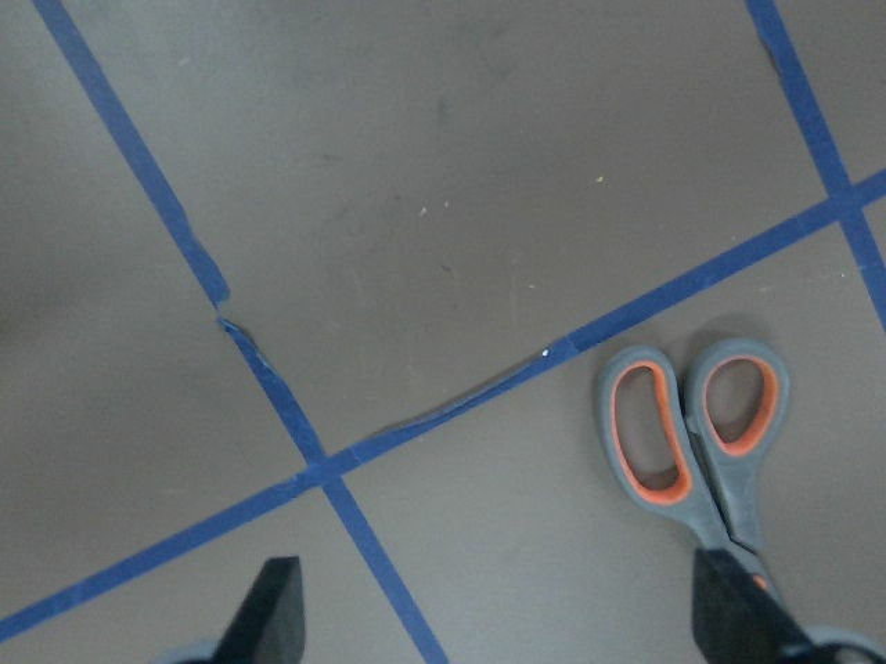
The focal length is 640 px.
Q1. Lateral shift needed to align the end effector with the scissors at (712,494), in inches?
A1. right: 4.0

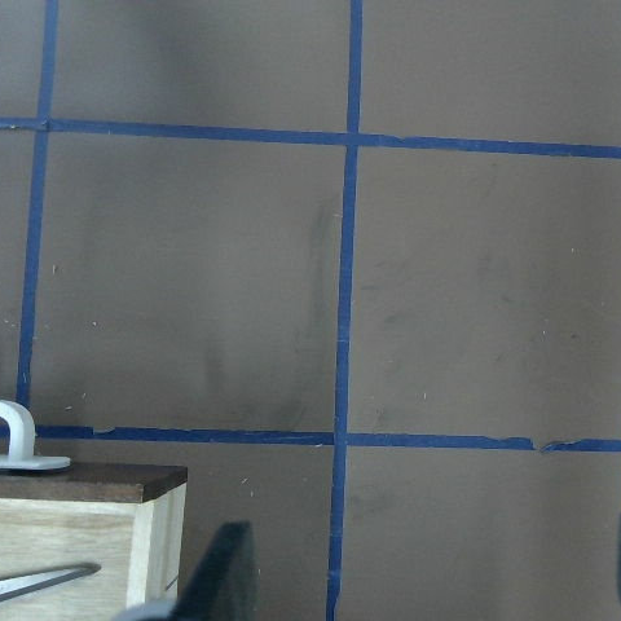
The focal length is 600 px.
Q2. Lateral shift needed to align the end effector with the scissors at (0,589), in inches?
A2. left: 9.0

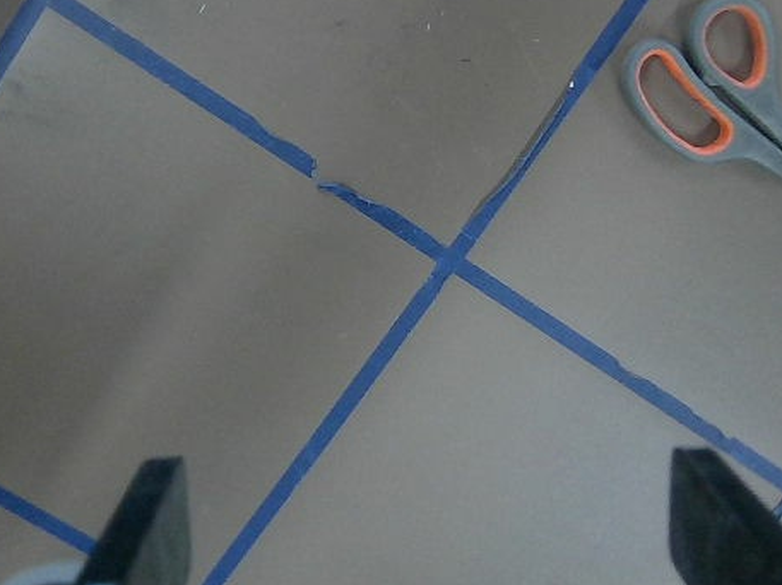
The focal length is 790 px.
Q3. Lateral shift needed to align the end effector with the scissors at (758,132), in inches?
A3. right: 7.3

